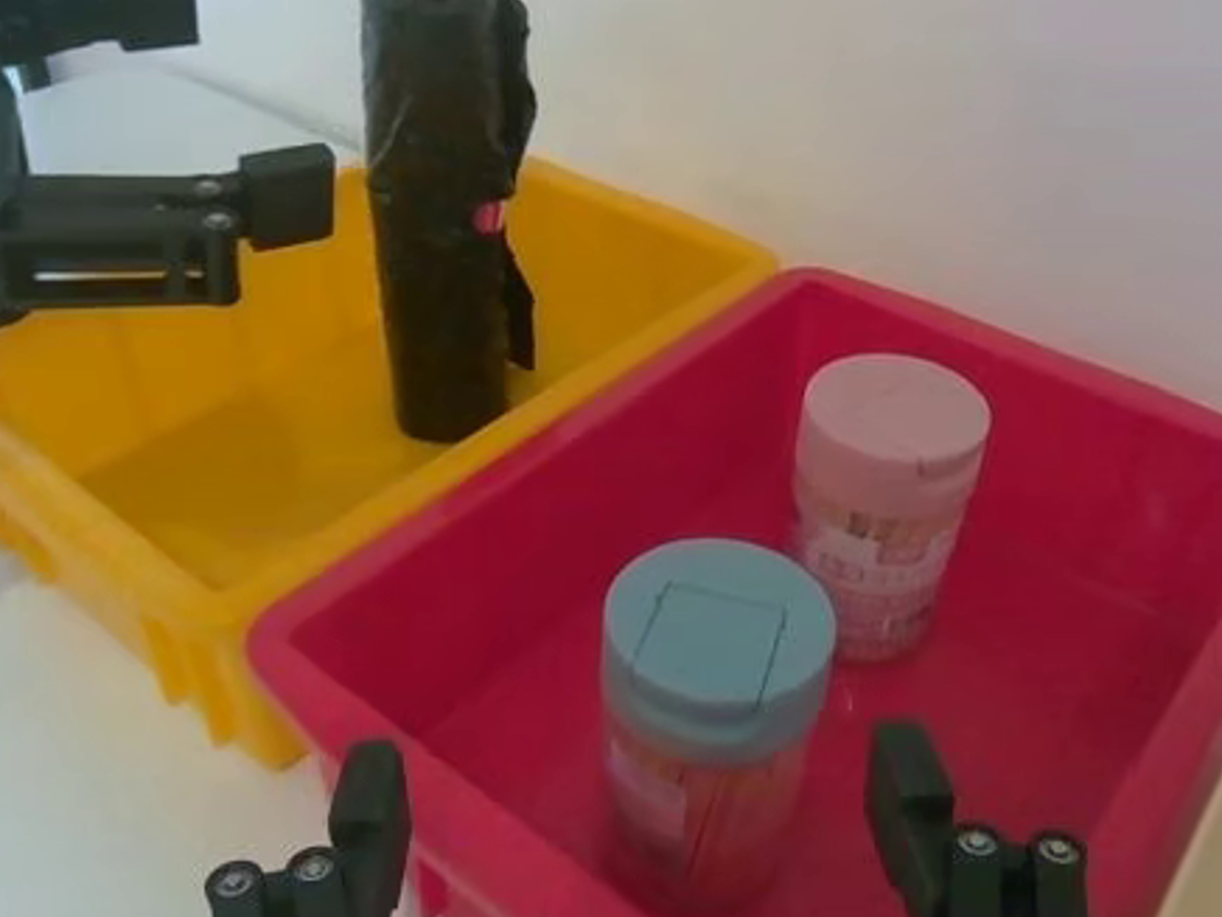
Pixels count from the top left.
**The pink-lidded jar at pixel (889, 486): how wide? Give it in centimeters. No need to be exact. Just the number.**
5

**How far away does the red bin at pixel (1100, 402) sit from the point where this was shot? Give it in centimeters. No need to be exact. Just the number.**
33

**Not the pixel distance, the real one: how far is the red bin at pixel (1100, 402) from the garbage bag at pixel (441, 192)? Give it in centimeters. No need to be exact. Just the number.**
21

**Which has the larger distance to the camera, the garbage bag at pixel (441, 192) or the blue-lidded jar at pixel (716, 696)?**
garbage bag

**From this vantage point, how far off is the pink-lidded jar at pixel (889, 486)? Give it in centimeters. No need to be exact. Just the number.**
28

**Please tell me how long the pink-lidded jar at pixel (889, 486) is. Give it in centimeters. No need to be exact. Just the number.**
8

